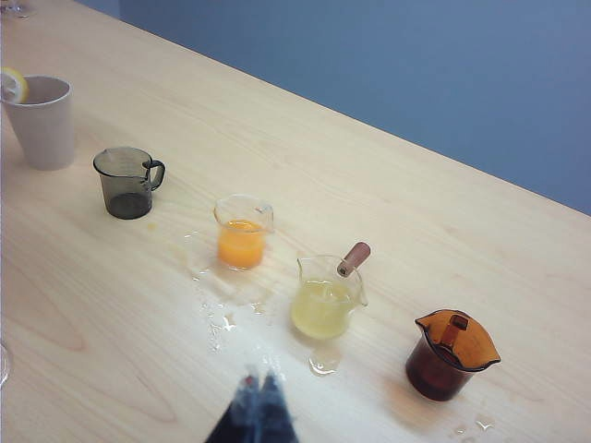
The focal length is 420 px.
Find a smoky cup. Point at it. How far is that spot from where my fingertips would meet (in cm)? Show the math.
Where the fingertips would meet: at (261, 383), depth ≈ 9.6 cm
Smoky cup: at (126, 184), depth ≈ 44.8 cm
Ahead = object depth − fingertip depth = 44.8 − 9.6 = 35.2 cm
Right of the fingertips ≈ -17.6 cm
Down from the fingertips ≈ -7.5 cm
Total distance = √(ahead² + right² + down²) = √(35.2² + (-17.6)² + (-7.5)²) = 40.1 cm
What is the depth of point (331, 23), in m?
0.69
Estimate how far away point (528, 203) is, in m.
0.65
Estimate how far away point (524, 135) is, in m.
0.63
